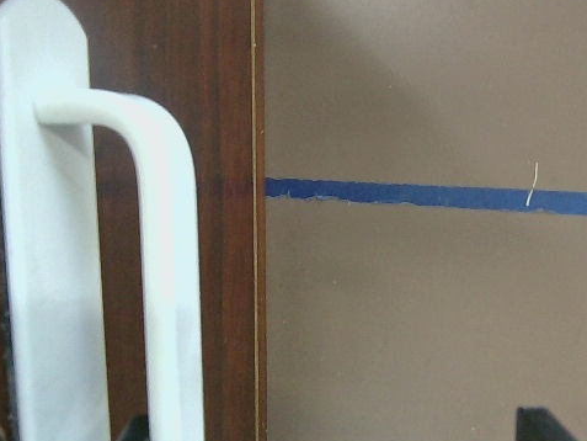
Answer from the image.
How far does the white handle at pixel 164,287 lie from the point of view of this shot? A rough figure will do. Around 12 centimeters.
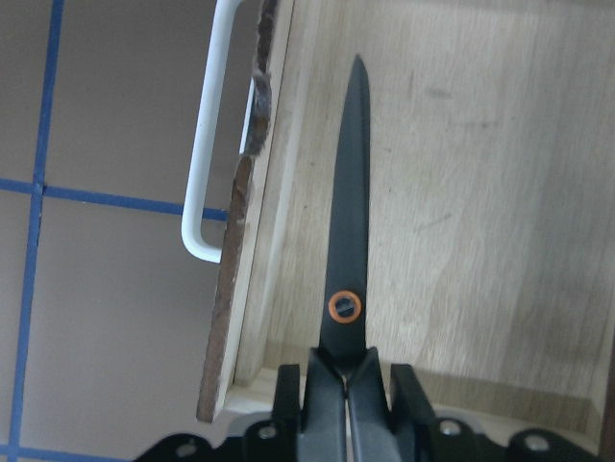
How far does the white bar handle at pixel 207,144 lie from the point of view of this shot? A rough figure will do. Around 27 centimeters.
